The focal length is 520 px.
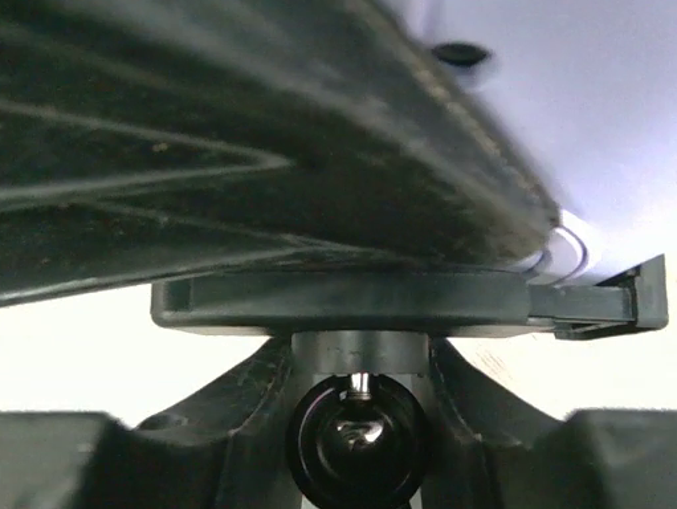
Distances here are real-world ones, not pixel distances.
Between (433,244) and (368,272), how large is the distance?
0.023 metres

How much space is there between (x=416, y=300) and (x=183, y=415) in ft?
0.132

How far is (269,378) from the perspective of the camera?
97 mm

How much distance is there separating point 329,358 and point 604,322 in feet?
0.168

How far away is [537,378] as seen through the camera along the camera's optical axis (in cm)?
26.1

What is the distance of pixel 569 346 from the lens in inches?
10.44

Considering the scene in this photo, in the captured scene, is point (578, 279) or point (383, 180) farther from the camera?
point (578, 279)

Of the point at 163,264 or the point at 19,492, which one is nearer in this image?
the point at 19,492

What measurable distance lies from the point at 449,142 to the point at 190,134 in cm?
2.1

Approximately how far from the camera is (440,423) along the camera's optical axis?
0.241ft

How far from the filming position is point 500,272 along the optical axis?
85mm

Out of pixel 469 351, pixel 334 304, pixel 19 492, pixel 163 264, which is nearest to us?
pixel 19 492

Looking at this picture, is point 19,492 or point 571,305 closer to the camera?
point 19,492

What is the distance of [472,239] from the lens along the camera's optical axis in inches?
2.35

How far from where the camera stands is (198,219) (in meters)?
0.061

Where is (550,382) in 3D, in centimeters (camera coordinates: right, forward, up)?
(11.0, 25.9, -6.6)

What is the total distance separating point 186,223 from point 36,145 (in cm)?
2.1

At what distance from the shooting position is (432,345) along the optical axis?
0.114 m

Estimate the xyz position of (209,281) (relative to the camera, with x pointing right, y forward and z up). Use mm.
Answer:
(-21, 86, -4)

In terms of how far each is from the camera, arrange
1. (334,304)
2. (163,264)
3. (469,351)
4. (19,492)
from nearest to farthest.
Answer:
1. (19,492)
2. (163,264)
3. (334,304)
4. (469,351)

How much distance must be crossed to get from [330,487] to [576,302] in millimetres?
55

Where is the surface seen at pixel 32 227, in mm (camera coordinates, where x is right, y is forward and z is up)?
(-35, 61, 3)

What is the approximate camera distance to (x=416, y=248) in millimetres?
64
